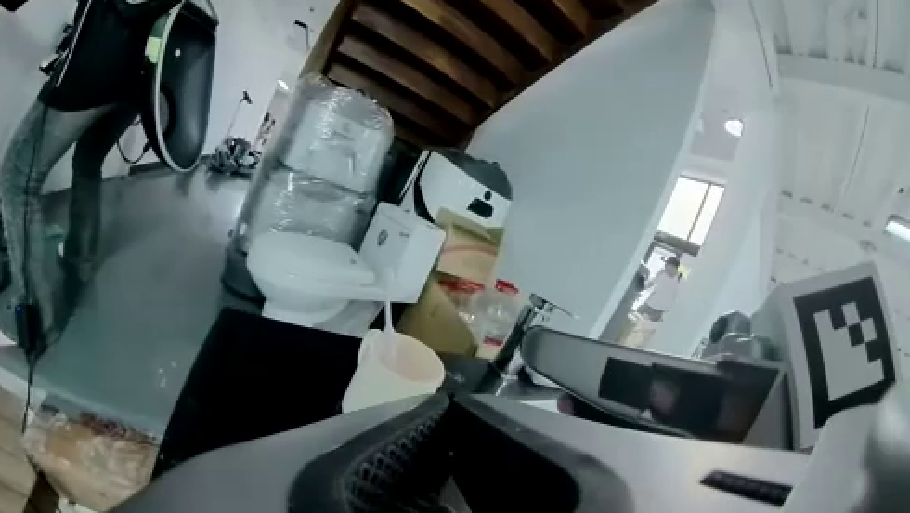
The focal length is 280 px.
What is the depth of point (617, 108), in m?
1.250
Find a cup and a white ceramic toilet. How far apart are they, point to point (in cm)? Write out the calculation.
Cup: pixel (396, 355), depth: about 29.3 cm
White ceramic toilet: pixel (309, 277), depth: about 88.2 cm
Gap in the image plane: about 40.8 cm
Depth gap = 88.2 - 29.3 = 58.9 cm
Straight-line distance = sqrt(gap in the image plane^2 + depth gap^2) = sqrt(40.8^2 + 58.9^2) = 71.7 cm
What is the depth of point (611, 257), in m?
1.147
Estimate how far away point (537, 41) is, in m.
1.475
